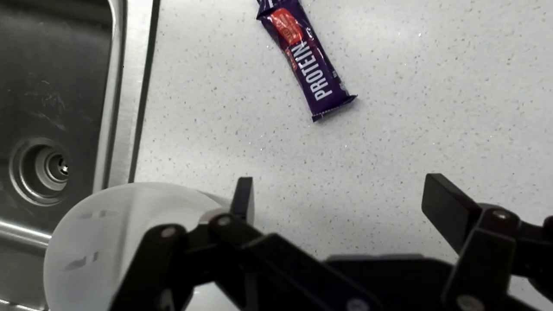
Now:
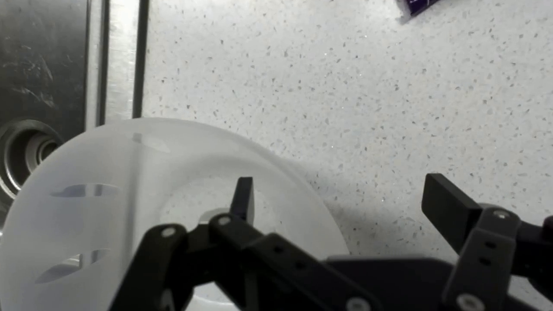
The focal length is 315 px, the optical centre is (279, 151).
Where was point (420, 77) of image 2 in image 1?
[321, 158]
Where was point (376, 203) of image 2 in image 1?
[290, 235]
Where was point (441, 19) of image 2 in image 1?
[336, 125]
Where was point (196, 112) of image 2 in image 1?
[176, 164]
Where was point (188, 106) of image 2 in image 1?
[170, 159]
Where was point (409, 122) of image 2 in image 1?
[313, 186]
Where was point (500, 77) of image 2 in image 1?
[369, 165]
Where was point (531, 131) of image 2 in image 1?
[386, 199]
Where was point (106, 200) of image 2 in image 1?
[109, 220]
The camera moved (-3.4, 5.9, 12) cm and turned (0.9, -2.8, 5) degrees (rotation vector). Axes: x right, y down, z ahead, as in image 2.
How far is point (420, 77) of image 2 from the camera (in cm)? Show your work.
Same point in image 1: (321, 158)
Lens distortion: small
Corrected for the turn = (321, 158) rotated by (-0.9, 2.8, -5) degrees = (337, 159)
Shift in x = 337 - 420 = -83 px
Pixels from centre = 337 - 279 = 58 px
Depth = (focal length * move right - pixels from centre * move ahead) / shift = (315 * (-3.4) - 58 * 12) / (-83) = (-1071 - 696) / (-83) = -1767 / (-83) = 21.3 cm
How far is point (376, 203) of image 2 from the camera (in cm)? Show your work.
Same point in image 1: (290, 235)
Lens distortion: small
Corrected for the turn = (290, 235) rotated by (-0.9, 2.8, -5) degrees = (313, 239)
Shift in x = 313 - 376 = -63 px
Pixels from centre = 313 - 279 = 34 px
Depth = (focal length * move right - pixels from centre * move ahead) / shift = (315 * (-3.4) - 34 * 12) / (-63) = (-1071 - 408) / (-63) = -1479 / (-63) = 23.5 cm
